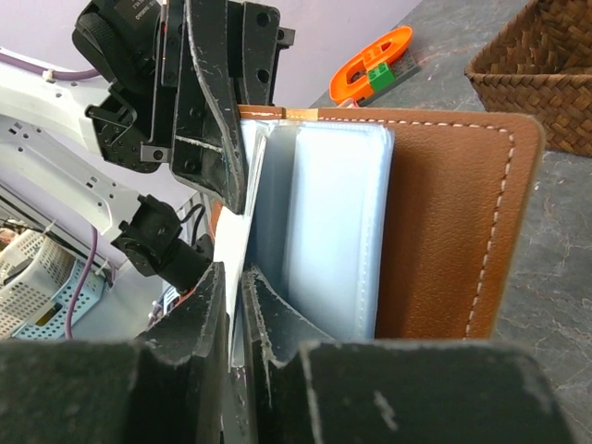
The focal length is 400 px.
Q: Figure out the distance from the fingertips to the woven basket @ x=559, y=96. I need it in inches. Number only.
A: 10.9
